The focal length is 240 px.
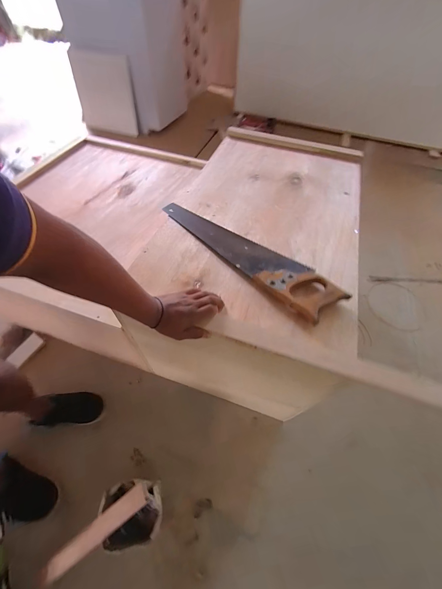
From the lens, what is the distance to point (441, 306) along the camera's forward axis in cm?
128.6

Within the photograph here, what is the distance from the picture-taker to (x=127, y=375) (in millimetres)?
950

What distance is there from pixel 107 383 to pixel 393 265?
1.504m

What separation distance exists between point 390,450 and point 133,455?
894 millimetres

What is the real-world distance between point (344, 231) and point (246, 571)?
0.948m

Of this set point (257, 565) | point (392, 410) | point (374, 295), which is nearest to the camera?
point (257, 565)

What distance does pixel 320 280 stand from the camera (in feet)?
1.817

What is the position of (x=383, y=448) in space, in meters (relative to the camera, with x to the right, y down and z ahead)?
(0.587, 0.557, 0.875)

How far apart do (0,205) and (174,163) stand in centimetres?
113.3

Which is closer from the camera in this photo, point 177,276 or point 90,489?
point 177,276

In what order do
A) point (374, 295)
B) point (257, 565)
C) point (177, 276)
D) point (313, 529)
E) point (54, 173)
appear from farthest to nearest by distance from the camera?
point (374, 295) → point (54, 173) → point (313, 529) → point (257, 565) → point (177, 276)

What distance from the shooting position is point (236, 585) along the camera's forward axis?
2.004 ft

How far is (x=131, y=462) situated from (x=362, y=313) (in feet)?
3.852

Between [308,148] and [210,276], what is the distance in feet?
2.462

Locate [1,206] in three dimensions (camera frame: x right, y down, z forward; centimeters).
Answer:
(-16.1, -6.5, 17.8)

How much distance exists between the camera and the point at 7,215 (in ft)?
0.598

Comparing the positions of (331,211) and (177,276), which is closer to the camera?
(177,276)

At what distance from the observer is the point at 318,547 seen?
66.8 centimetres

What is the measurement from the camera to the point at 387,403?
981mm

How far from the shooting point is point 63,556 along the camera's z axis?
60.0 centimetres

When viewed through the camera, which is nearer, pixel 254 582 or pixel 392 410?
pixel 254 582

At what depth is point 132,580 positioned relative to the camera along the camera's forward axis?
0.658 metres

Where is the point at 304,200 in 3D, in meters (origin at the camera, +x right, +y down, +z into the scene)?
(0.257, -0.288, 0.746)
